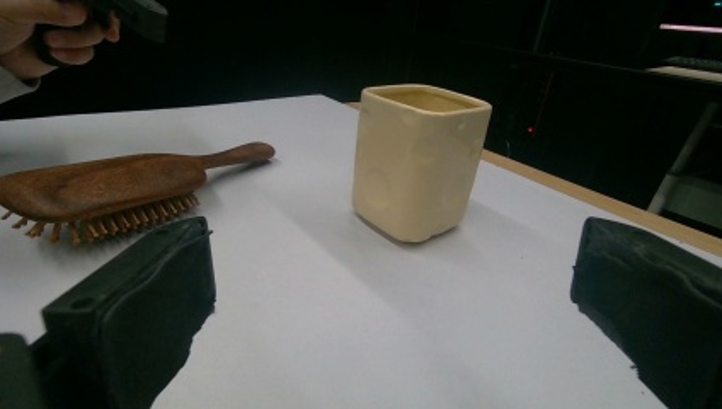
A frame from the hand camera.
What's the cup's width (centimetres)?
9.6
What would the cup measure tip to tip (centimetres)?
13.5
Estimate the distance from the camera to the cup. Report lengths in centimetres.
24.5
